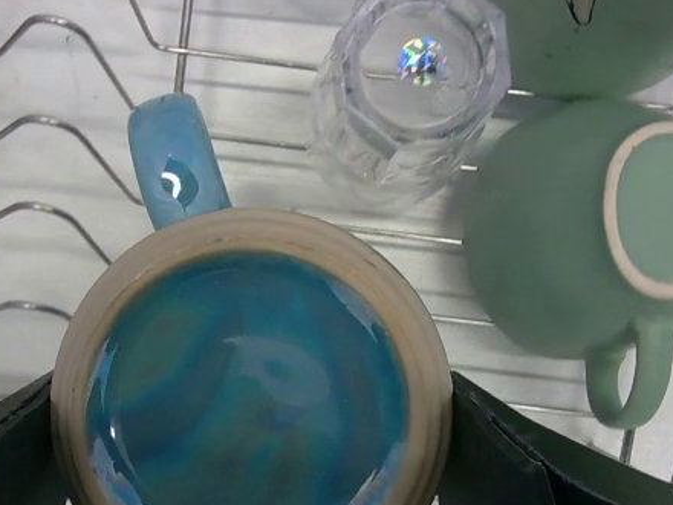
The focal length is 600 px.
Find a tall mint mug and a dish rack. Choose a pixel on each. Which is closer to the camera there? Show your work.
Tall mint mug: at (609, 216), depth ≈ 16.7 cm
Dish rack: at (32, 45), depth ≈ 25.6 cm
Compare the depths: 16.7 < 25.6
Answer: tall mint mug
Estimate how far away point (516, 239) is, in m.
0.195
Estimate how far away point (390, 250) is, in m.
0.253
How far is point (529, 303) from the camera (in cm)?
19.7
